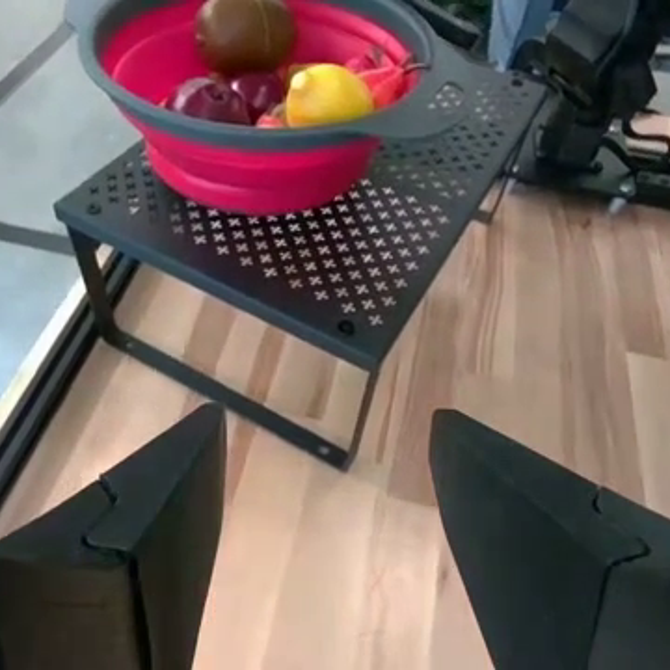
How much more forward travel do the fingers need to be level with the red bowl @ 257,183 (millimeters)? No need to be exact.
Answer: around 238 millimeters
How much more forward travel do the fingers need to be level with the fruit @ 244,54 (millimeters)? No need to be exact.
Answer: around 313 millimeters
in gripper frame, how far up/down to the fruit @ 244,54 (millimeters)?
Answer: up 95 millimeters
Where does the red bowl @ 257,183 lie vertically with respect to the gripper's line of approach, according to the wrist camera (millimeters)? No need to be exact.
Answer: up 24 millimeters
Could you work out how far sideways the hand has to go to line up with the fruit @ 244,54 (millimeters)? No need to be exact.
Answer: left 33 millimeters
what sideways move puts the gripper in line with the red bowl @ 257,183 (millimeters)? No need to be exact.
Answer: left 23 millimeters
